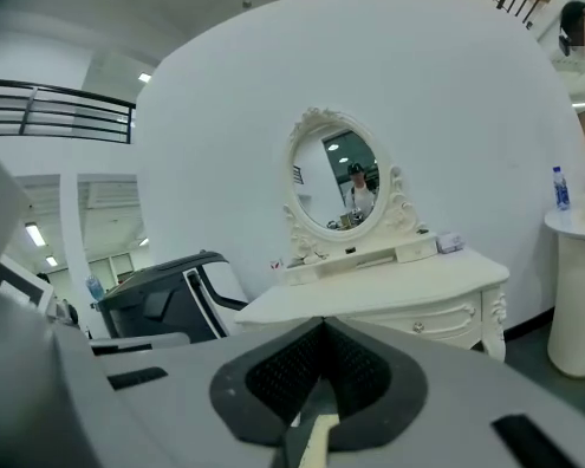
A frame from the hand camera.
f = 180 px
> Need depth of point (381,309) from the camera. Report lengths in millimetres. Use a full sentence.
Point (381,309) sits 442 millimetres from the camera.
> Which is farther from the spot the photo was taken from, the table at (377,287) or point (270,314)? Use a full sentence.
For the table at (377,287) versus point (270,314), the deeper object is point (270,314).
> The table at (377,287) to point (270,314), how far? Report lengths in millimetres. Use a full sentence.
The table at (377,287) and point (270,314) are 406 millimetres apart.
> Now determine: point (205,91) or point (301,248), which is farther from the camera? Use a full sentence.
When point (205,91) and point (301,248) are compared by camera distance, the farther is point (205,91).
> Distance of point (309,195) from the lens? Report lengths in millimetres. Use a full sentence.
Measured from the camera, point (309,195) is 952 millimetres away.
> Can you tell if point (260,246) is more than 2000 millimetres away from the camera? Return a boolean.
false
